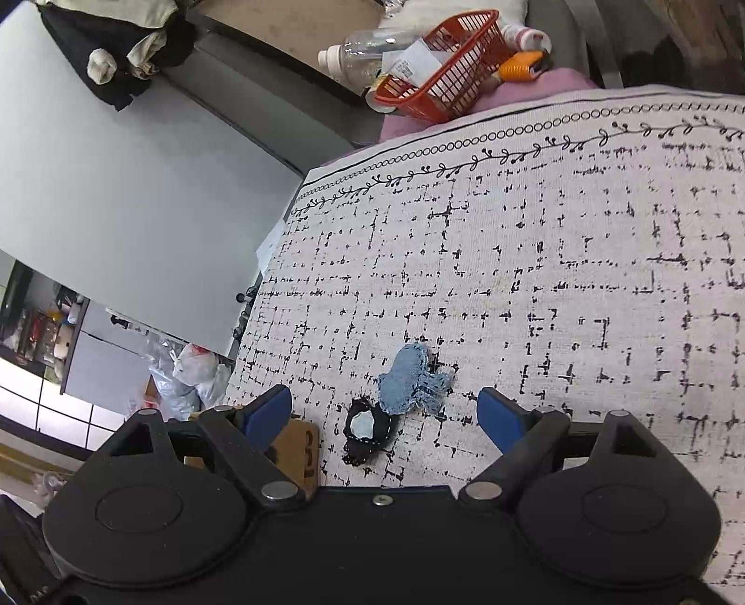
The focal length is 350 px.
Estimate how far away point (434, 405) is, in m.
0.262
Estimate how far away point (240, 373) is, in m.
0.480
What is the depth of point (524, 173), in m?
0.287
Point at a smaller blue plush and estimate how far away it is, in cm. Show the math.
Pixel: (409, 385)
Edge pixels: (414, 343), (414, 405)
Apparent size = 405 − 343 = 62 px
Actual size ≈ 5.2 cm
Depth = focal length × actual size / apparent size = 350 × 5.2 / 62 = 29.4 cm
